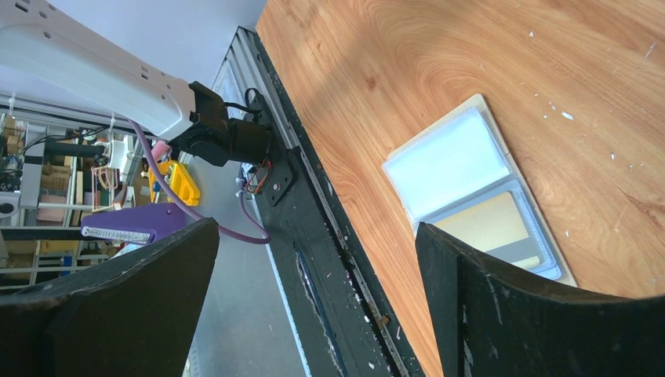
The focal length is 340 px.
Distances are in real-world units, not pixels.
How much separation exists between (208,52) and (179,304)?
698mm

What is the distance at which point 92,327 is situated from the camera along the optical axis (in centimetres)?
7.2

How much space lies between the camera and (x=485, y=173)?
0.256m

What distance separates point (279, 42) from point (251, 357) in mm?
497

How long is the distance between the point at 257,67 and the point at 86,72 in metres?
0.321

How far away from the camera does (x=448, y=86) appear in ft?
0.976

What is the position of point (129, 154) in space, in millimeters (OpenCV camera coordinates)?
(-777, -125, 1299)

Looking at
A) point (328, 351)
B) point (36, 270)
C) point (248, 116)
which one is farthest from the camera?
point (36, 270)

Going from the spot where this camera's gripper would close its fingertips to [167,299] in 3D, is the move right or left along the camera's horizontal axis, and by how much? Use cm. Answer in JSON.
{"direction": "left", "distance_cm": 4.4}

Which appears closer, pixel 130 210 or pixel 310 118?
pixel 310 118

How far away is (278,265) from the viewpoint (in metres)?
0.471

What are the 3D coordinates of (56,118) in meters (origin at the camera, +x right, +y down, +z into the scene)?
(-0.556, -0.140, 0.680)

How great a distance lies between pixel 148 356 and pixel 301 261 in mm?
340

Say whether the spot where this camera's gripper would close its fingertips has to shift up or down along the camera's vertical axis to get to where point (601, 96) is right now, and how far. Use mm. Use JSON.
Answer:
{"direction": "up", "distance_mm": 75}

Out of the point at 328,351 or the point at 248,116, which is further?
the point at 248,116

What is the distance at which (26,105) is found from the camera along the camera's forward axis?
25.27 inches

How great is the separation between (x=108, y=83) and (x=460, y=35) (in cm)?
33.9

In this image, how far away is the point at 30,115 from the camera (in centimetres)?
65.4

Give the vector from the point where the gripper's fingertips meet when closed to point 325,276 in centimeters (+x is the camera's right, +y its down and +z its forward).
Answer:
(0.1, 8.8, 24.9)

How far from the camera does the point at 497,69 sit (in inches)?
10.43

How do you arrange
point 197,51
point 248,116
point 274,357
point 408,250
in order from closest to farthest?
point 408,250, point 274,357, point 248,116, point 197,51

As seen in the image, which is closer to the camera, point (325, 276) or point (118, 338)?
point (118, 338)

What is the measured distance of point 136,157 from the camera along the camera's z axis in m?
1.301

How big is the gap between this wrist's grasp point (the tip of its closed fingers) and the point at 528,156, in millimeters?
180

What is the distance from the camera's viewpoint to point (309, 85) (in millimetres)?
468

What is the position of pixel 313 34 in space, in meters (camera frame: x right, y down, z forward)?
(-0.022, -0.216, 0.475)

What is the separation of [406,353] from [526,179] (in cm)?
18.6
